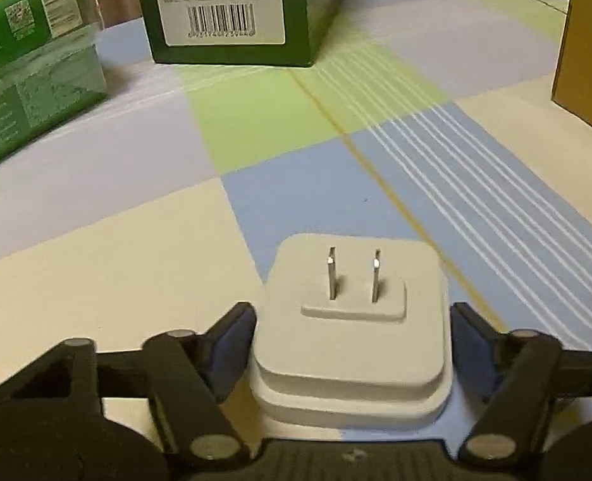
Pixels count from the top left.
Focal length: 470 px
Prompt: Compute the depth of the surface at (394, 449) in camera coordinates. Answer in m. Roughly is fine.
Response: roughly 0.06 metres

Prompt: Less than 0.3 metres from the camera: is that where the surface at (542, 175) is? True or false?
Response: true

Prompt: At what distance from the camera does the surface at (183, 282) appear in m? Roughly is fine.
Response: roughly 0.19 metres

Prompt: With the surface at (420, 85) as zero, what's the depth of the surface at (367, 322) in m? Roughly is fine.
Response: roughly -0.15 metres

